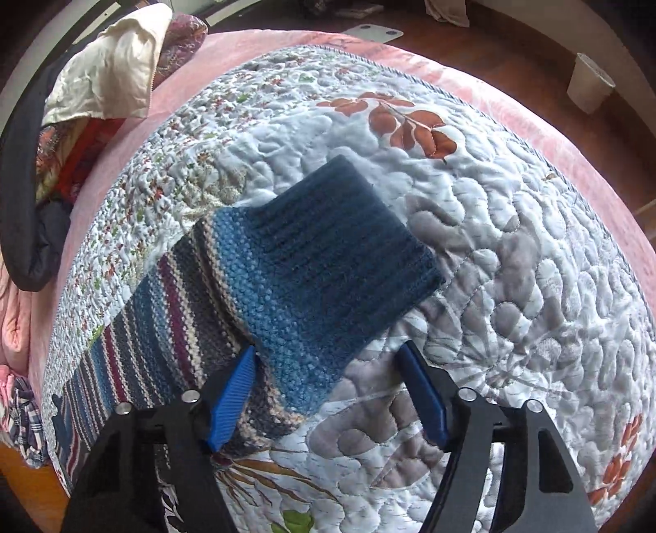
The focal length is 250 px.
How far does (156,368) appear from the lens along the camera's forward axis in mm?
136

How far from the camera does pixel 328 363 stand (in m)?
0.114

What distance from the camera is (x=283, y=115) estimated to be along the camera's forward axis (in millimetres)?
153

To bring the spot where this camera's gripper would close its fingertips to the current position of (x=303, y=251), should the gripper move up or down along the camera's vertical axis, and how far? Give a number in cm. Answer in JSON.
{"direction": "up", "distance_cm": 5.1}

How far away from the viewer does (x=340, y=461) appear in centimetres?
10.6

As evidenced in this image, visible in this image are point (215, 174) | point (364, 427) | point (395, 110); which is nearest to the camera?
point (364, 427)

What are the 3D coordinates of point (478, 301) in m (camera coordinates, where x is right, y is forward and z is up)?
(0.072, 0.106, -0.011)

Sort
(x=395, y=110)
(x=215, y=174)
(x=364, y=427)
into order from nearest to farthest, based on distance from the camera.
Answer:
(x=364, y=427)
(x=395, y=110)
(x=215, y=174)

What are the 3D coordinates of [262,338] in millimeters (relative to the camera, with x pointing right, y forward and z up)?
(-31, 115, -28)

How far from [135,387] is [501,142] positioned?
12.72 inches

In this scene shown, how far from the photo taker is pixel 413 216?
121 millimetres

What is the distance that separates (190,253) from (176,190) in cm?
7.2

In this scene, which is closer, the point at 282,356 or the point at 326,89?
the point at 282,356

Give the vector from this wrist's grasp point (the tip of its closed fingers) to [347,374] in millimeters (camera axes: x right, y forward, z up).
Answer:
(8, -14, -10)

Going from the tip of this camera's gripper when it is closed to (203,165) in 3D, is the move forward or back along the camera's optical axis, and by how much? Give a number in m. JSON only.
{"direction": "forward", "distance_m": 0.032}

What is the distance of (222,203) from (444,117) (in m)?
0.160

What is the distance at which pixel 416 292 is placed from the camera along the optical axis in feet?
0.370

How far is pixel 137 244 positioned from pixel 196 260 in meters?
0.099

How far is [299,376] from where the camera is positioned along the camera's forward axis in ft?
0.364

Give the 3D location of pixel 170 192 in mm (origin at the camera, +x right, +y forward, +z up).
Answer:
(-132, 171, 72)

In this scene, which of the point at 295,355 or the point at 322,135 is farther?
the point at 322,135

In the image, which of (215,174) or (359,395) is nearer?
(359,395)

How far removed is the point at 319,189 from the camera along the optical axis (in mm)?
132

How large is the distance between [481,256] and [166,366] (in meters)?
0.196

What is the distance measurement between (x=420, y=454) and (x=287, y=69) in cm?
32.5

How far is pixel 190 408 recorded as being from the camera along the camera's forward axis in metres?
0.066

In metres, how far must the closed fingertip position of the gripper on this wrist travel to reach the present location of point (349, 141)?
0.122
